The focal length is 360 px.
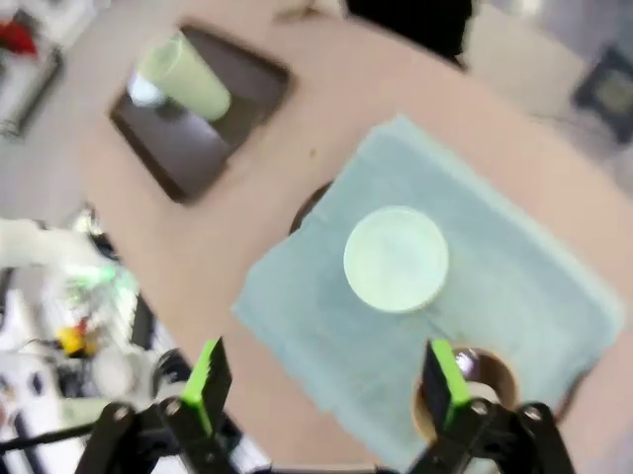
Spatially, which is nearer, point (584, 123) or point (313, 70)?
point (313, 70)

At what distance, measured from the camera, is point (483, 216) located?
0.40 meters

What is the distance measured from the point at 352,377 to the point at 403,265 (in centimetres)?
15.0

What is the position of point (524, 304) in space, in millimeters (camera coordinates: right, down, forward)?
(239, 69, 373)

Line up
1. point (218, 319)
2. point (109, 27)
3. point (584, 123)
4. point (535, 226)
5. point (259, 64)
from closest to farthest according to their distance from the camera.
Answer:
point (535, 226)
point (218, 319)
point (259, 64)
point (584, 123)
point (109, 27)

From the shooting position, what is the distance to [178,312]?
1.720 feet

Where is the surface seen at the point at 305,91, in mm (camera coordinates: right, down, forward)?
(-26, -242, 525)

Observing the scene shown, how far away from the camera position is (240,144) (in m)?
0.54

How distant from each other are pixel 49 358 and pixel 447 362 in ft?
3.59

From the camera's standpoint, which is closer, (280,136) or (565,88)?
(280,136)

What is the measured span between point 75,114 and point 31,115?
1.10 m

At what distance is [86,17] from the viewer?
243.4cm

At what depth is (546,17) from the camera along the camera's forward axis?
125.3 cm

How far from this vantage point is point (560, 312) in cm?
35.6

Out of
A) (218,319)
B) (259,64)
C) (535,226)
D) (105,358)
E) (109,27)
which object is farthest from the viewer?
(109,27)

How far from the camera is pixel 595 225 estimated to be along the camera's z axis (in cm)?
36.4

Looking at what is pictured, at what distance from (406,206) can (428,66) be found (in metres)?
0.23

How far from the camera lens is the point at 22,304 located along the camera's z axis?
2.721 feet

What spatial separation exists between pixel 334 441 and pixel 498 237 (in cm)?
32.9

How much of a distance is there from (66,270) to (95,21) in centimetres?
335.8

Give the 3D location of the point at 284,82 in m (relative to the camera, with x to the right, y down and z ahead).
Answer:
(-0.060, -0.263, 0.533)

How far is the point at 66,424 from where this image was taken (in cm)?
56.2
